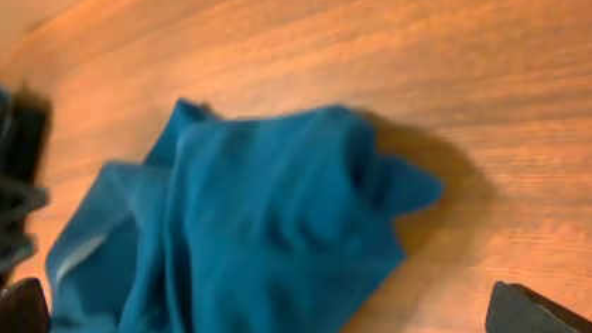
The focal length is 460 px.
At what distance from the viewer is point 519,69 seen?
0.228m

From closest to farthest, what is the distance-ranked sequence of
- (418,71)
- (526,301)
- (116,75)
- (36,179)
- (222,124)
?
(526,301)
(418,71)
(222,124)
(116,75)
(36,179)

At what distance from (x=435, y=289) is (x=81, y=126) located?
1.356ft

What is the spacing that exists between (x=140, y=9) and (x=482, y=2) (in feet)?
1.158

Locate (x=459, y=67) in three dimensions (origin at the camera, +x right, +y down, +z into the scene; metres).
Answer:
(0.088, -0.054, 0.246)

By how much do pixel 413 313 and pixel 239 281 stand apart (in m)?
0.089

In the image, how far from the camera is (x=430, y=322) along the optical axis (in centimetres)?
23.2

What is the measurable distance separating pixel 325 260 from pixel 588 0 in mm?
176

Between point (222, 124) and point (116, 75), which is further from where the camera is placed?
point (116, 75)

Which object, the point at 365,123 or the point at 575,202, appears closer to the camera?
the point at 575,202

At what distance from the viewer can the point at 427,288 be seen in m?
0.236

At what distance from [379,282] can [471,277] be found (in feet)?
0.152

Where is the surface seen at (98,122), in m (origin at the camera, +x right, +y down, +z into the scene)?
(-0.207, -0.047, 0.470)

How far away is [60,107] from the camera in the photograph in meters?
0.533

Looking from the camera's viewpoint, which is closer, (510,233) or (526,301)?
(526,301)

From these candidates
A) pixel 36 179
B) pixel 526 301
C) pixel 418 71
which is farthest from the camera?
pixel 36 179

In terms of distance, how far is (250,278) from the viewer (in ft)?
0.762

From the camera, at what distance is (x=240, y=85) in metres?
0.347

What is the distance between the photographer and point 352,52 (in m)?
0.290

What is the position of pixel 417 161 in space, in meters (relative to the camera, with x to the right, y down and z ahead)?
(0.066, -0.003, 0.251)

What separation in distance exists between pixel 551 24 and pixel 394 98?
0.085 meters

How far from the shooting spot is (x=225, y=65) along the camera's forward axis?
0.364 m

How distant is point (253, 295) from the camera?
0.231m
